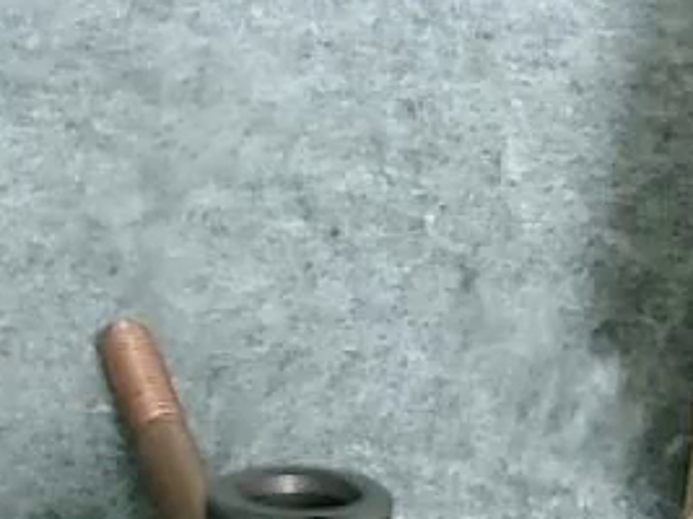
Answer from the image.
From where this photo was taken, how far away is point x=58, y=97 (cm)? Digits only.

25.7

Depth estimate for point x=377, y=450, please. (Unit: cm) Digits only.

20.4

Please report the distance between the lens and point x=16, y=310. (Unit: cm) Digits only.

22.0

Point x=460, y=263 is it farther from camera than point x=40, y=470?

Yes

